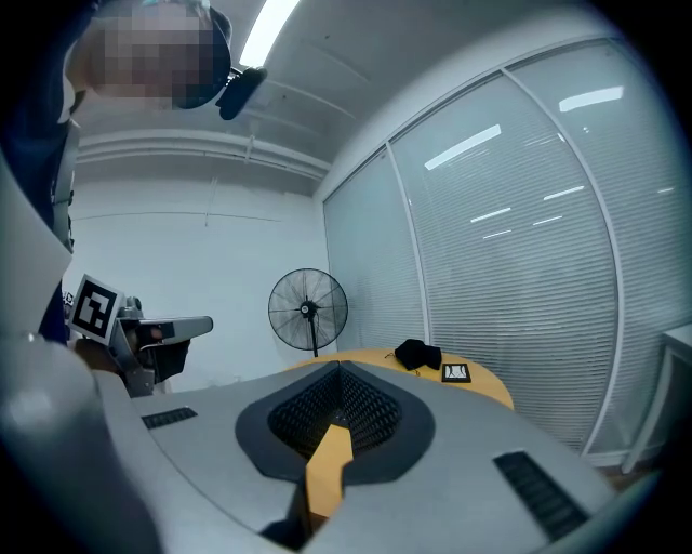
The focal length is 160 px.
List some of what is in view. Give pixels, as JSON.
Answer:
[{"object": "table", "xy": [487, 381]}]

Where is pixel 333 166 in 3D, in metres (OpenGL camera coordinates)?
(-0.146, 1.319, -1.705)

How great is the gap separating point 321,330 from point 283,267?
73.5 cm

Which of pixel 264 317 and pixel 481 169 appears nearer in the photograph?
pixel 481 169

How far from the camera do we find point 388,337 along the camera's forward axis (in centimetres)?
120.0

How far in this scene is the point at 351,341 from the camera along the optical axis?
1.54m

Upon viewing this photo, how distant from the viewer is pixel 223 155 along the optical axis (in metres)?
1.09

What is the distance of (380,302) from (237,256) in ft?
4.45

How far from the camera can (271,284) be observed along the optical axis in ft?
4.97

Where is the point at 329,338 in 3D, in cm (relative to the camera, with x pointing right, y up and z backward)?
(-15.6, -56.0, -146.6)

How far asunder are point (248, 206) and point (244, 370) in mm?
1620

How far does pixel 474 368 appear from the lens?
527mm

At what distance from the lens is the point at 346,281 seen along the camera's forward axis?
159.5 centimetres

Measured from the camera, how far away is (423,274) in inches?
38.70

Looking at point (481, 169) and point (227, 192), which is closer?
point (481, 169)

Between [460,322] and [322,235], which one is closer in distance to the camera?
[460,322]

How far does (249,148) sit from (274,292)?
4.607 ft

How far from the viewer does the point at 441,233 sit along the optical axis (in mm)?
878
